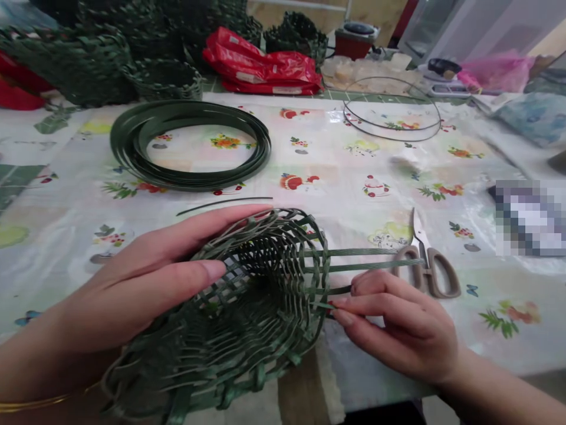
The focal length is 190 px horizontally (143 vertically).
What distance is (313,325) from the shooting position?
0.15 metres

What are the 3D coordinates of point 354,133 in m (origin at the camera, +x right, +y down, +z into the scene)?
(0.159, -0.229, 0.391)

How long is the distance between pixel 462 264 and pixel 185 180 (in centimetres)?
44.4

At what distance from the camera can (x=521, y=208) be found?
27.8cm

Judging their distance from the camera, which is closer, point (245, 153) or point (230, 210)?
point (230, 210)

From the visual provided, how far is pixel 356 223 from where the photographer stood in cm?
26.5

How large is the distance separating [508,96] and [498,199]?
487mm

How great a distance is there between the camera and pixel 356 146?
368 mm

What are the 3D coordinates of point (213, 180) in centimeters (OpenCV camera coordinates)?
(-10.6, -6.7, 30.4)

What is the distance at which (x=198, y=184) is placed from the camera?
30.2 cm

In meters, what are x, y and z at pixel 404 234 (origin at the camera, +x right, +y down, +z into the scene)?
(0.188, 0.046, 0.265)

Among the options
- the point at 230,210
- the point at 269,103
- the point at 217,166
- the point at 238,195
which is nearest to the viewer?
the point at 230,210

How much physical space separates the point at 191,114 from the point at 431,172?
0.47 m

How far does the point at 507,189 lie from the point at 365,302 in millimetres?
404

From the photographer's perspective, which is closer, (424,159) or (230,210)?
(230,210)

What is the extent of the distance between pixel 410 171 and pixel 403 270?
9.81 inches

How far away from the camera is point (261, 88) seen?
1.465 ft

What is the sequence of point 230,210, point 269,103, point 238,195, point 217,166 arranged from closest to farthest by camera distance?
point 230,210 → point 238,195 → point 217,166 → point 269,103

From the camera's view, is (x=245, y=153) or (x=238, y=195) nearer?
(x=238, y=195)

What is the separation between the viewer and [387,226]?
0.27m

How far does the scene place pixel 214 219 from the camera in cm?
12.2

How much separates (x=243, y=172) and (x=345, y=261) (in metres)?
0.24

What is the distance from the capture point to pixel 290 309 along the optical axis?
163mm
